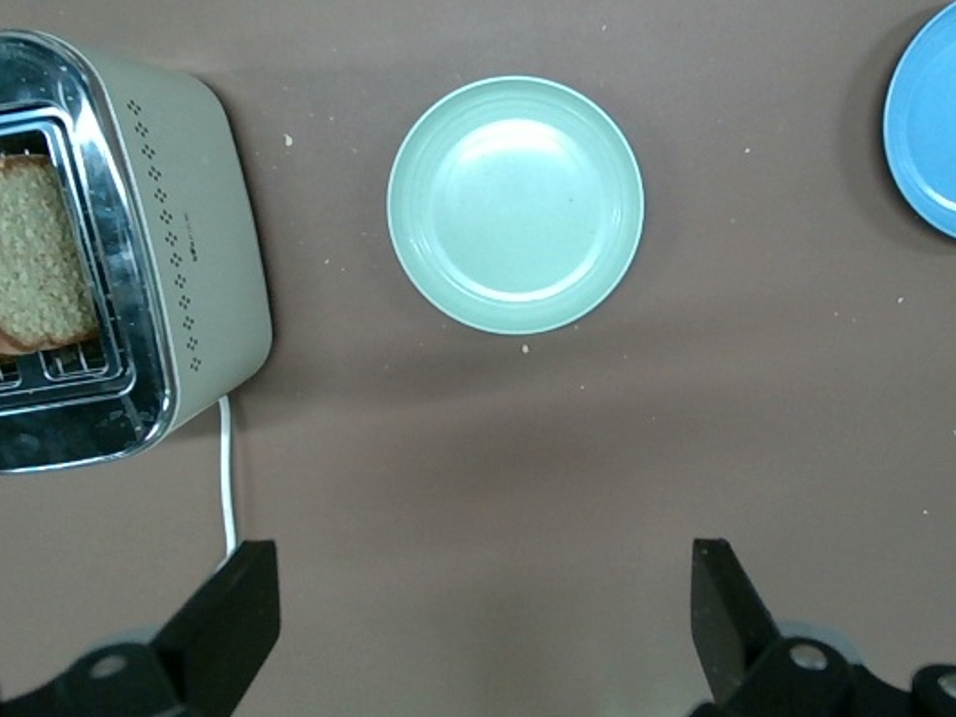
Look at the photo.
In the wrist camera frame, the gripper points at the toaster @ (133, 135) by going up.
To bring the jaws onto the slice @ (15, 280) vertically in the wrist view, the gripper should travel 48 millimetres up.
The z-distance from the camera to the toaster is 404 millimetres.
